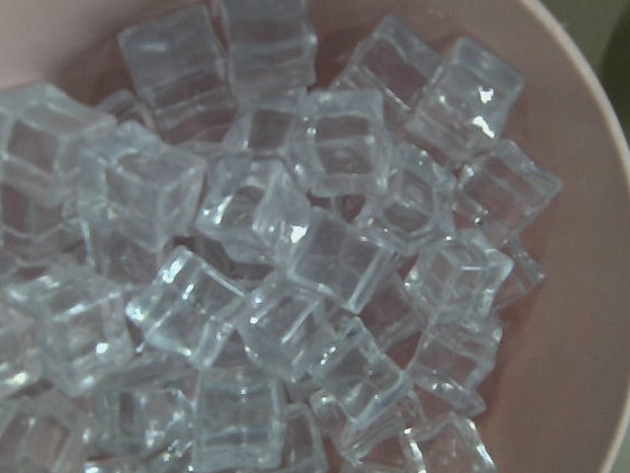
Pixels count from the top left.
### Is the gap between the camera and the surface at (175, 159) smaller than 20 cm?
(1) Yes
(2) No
(1)

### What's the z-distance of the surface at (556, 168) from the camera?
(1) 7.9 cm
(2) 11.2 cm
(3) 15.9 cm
(3)

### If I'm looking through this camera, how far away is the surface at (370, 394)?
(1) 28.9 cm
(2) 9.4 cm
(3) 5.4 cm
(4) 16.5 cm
(4)

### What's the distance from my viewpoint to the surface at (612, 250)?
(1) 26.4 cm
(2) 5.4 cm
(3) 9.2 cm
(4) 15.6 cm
(4)

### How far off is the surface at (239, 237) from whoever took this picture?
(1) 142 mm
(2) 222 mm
(1)

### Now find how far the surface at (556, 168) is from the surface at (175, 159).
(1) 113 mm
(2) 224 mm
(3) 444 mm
(1)

